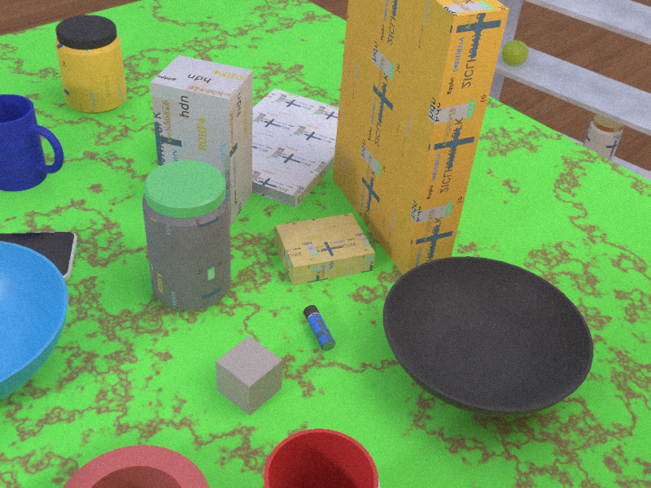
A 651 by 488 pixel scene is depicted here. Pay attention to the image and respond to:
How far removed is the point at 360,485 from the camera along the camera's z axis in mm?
532

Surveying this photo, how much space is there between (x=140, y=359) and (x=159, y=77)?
285 millimetres

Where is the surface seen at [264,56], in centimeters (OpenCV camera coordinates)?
(-9.4, -29.2, 117.1)

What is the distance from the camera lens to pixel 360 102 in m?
0.81

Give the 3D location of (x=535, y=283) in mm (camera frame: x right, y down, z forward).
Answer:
(208, 39, 746)

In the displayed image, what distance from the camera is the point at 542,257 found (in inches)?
33.34

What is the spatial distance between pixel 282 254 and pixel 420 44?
264mm

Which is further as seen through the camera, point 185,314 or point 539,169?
point 539,169

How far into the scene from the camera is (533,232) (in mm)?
881

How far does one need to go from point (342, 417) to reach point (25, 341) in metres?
0.30

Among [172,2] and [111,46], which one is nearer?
[111,46]

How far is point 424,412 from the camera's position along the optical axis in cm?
67.2

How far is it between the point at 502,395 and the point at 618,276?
9.45 inches

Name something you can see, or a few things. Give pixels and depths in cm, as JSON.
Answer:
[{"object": "mug", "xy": [24, 145], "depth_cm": 84.4}, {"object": "box", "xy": [414, 117], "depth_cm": 71.0}]

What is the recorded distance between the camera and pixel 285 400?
2.204 ft

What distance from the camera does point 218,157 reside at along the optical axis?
0.80 meters

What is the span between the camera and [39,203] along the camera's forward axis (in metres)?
0.86
